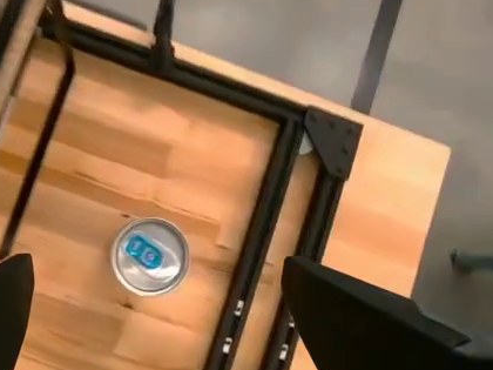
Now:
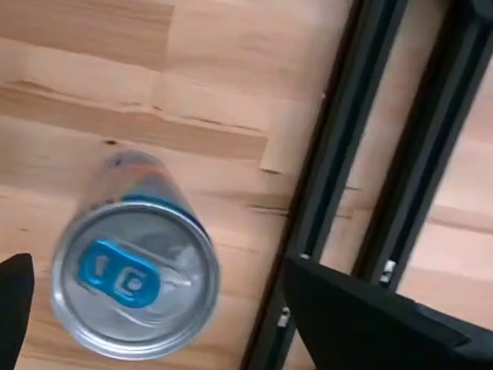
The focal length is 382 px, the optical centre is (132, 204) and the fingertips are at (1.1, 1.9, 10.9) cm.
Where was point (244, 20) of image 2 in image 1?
[210, 159]
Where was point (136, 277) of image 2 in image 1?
[152, 253]
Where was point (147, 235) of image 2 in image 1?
[160, 237]
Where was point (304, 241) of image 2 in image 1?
[240, 291]
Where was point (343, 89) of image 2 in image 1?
[263, 201]
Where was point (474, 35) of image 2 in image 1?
[330, 184]
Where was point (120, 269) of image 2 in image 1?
[146, 249]
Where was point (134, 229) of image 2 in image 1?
[155, 232]
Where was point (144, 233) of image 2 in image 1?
[160, 235]
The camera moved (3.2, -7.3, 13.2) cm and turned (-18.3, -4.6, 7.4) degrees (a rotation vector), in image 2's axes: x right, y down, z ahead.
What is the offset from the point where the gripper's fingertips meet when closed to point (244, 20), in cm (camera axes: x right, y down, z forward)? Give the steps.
Match in image 1: (210, 159)
Lens distortion: small, but the parallax is too slight for a reliable depth
Estimated depth ≈ 22.1 cm
Right of the camera = (x - centre x) * depth / focal length = (244 - 132) * 22.1 / 382 = 6.5 cm
Down from the camera = (y - centre y) * depth / focal length = (20 - 204) * 22.1 / 382 = -10.6 cm
Offset = (right, down, depth) - fingertips = (6.5, -10.6, 22.1) - (1.1, 1.9, 10.9) = (5.4, -12.5, 11.2) cm
Between the fingers? no
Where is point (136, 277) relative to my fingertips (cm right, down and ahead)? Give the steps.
Match in image 1: (152, 253)
Lens distortion: small
Corrected for the turn = (152, 253) rotated by (18.3, 4.6, -7.4) degrees = (182, 125)
Disparity in y = 125 - 277 = -152 px
Pixels from centre = 125 - 204 = -79 px
Depth = (focal length * move down - pixels from centre * move ahead) / disparity = (382 * (-7.3) - (-79) * 13.2) / (-152) = (-2788.6 - (-1042.8)) / (-152) = -1745.8 / (-152) = 11.5 cm
Right of the camera = (x - centre x) * depth / focal length = (136 - 132) * 11.5 / 382 = 0.1 cm
Down from the camera = (y - centre y) * depth / focal length = (277 - 204) * 11.5 / 382 = 2.2 cm
Offset = (right, down, depth) - fingertips = (0.1, 2.2, 11.5) - (1.1, 1.9, 10.9) = (-1.0, 0.3, 0.6) cm
Between the fingers? yes
